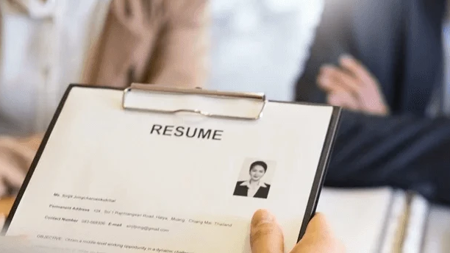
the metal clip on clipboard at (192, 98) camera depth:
88cm
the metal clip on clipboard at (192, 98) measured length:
13cm
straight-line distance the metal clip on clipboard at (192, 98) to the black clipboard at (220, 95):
3cm
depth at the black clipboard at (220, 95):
88cm
